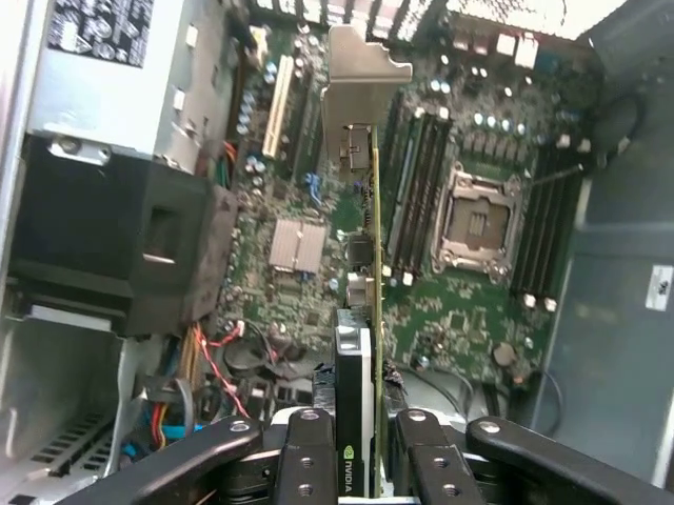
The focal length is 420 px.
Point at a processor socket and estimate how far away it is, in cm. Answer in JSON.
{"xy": [480, 209], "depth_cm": 38.0}
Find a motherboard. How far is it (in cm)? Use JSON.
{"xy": [486, 147], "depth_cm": 37.6}
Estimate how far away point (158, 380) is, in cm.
25.8
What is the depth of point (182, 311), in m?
0.263
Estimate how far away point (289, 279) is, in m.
0.374
